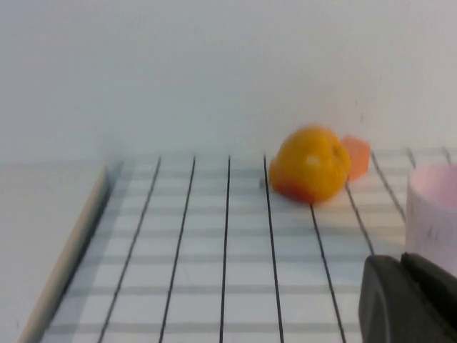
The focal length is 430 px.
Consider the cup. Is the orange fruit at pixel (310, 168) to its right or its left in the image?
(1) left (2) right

(1)

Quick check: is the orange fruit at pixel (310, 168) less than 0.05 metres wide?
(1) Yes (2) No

(2)

